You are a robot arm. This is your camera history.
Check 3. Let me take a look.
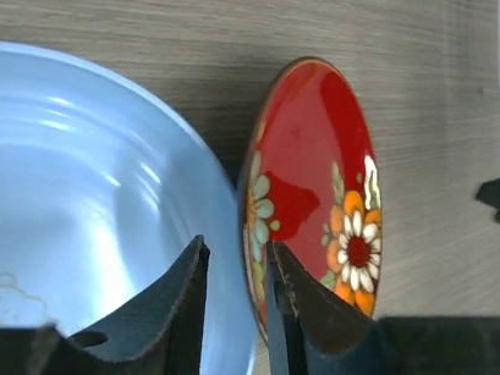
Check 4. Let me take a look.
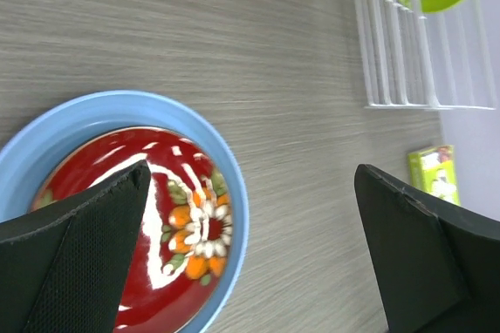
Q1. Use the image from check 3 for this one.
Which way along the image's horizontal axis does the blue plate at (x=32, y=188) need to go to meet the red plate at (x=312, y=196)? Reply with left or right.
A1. Right.

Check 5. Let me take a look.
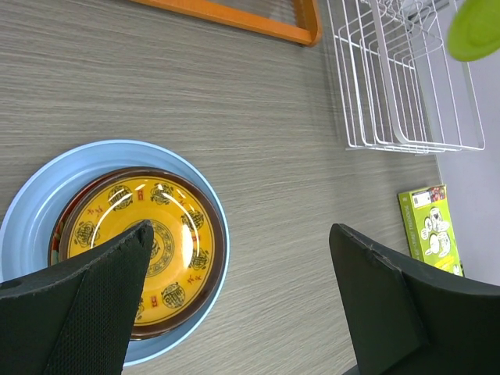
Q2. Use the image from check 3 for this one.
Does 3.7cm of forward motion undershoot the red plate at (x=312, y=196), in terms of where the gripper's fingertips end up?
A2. Yes.

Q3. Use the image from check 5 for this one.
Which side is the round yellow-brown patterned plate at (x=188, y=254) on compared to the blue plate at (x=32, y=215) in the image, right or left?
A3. Right.

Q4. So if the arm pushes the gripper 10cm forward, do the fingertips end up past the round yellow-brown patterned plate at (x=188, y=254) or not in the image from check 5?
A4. Yes.

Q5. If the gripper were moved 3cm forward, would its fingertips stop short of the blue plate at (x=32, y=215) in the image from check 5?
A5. Yes.

